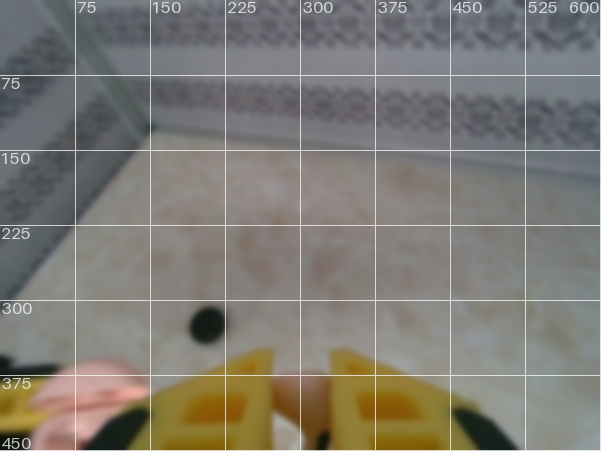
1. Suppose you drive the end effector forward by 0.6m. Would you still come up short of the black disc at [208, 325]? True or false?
false
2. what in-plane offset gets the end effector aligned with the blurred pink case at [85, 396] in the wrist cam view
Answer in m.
Aiming the tool tip at the blurred pink case at [85, 396] without moving forward requires 0.093m left and 0.061m down.
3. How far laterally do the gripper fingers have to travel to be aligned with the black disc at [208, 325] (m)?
Measured sideways from the fingers, the position of the black disc at [208, 325] is 0.120m left.
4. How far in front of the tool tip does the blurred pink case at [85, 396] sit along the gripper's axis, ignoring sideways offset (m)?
In the gripper's forward direction, the gap from the tips to the blurred pink case at [85, 396] measures 0.042m.
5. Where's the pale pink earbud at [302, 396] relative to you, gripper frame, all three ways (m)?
The displacement from the fingertips to the pale pink earbud at [302, 396] in the end-effector frame is 0.000m left, 0.001m down and 0.007m back.
